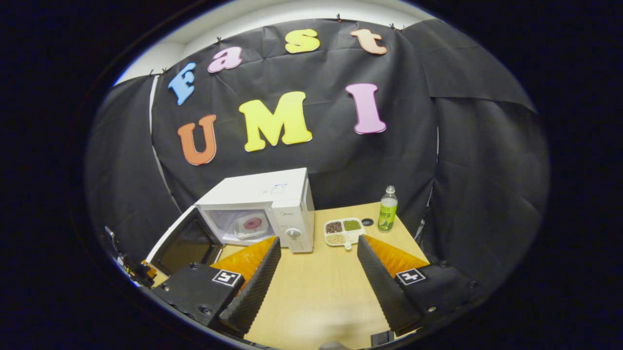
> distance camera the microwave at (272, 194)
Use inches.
18.8 in
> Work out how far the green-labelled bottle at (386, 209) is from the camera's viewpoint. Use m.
0.488 m
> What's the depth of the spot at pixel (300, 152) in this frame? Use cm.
81.2 cm
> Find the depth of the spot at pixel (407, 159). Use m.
0.782 m
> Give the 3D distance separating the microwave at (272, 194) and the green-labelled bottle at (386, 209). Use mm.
385 mm
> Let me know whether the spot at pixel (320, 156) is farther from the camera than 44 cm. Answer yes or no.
Yes
